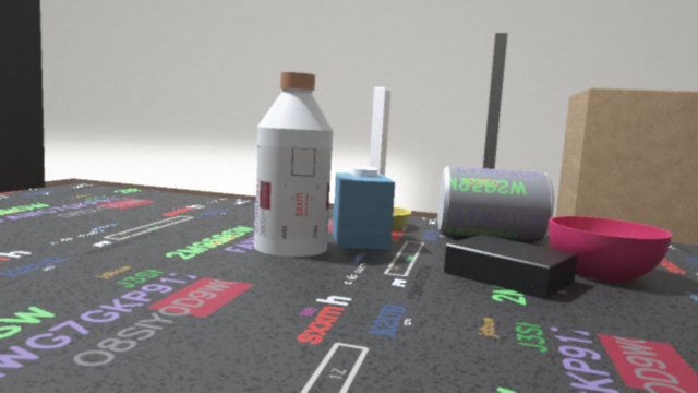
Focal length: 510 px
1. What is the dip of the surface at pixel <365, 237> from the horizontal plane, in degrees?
~90 degrees
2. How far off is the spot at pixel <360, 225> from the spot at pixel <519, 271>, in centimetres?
~15.5 centimeters
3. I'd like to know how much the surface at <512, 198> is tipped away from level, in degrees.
~71 degrees
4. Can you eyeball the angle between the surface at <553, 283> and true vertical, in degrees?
~0 degrees
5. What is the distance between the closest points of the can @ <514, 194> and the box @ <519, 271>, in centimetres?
~7.3 centimeters
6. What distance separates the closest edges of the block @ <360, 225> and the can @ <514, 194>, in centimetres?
~6.2 centimeters
